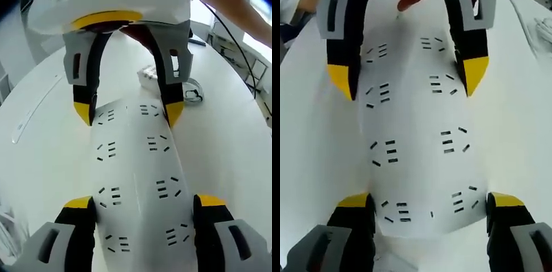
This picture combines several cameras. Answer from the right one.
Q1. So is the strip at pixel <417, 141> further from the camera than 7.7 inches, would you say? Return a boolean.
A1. False

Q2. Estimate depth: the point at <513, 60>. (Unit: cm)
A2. About 14.0 centimetres

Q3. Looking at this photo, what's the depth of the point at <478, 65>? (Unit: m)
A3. About 0.096 metres

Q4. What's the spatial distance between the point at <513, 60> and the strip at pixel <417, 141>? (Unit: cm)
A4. About 16.7 centimetres

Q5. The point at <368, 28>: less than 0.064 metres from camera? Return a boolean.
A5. False

